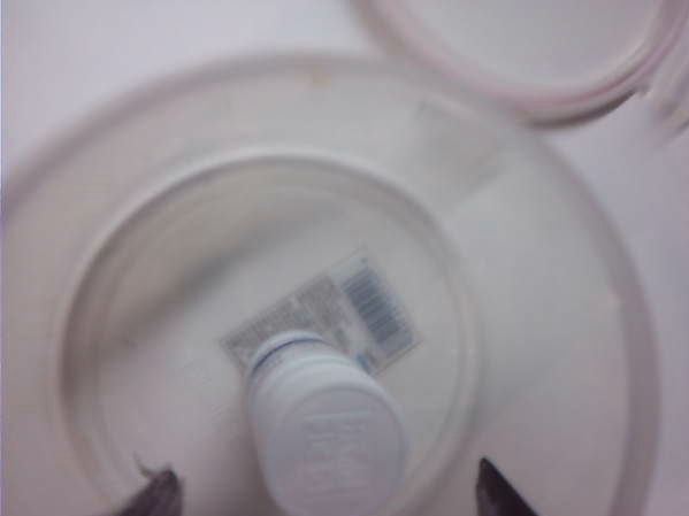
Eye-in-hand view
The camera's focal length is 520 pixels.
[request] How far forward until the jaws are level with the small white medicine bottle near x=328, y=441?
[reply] 1.4 cm
